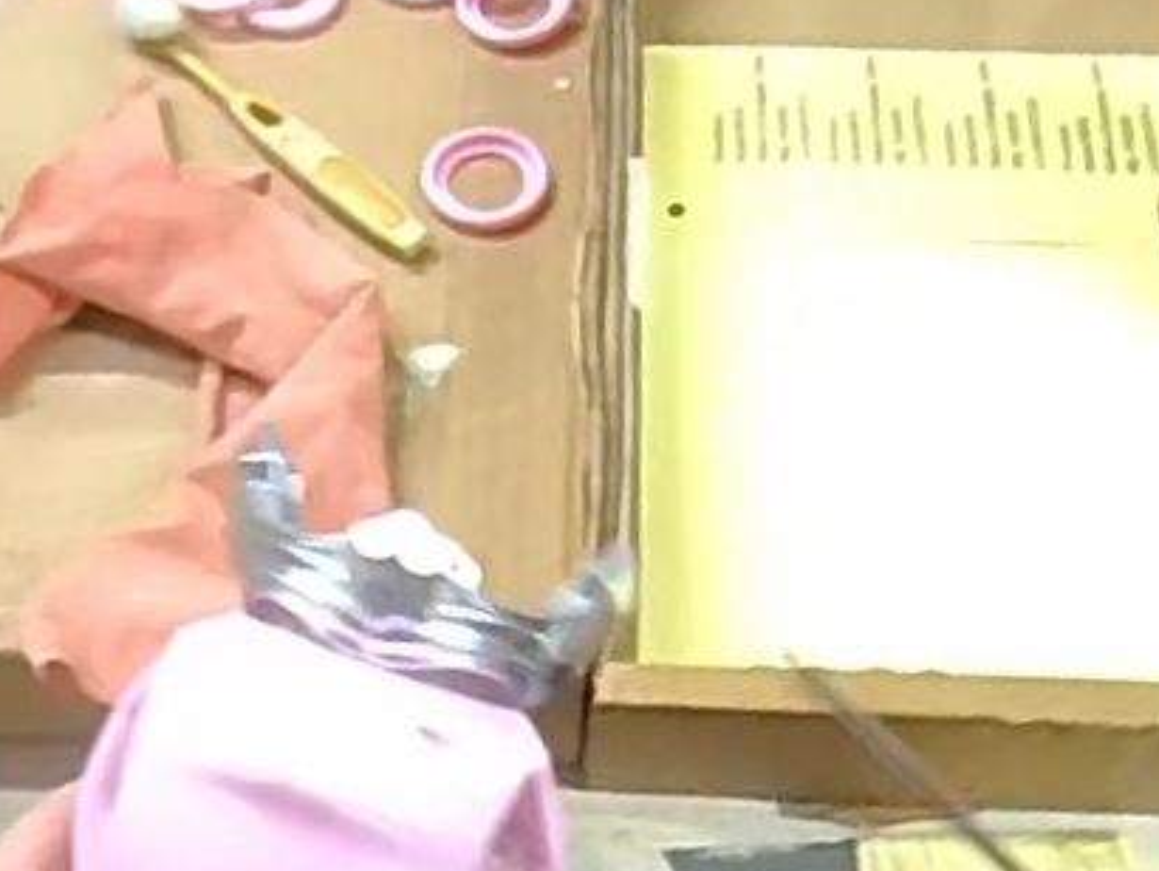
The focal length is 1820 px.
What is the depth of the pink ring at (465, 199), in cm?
55.3
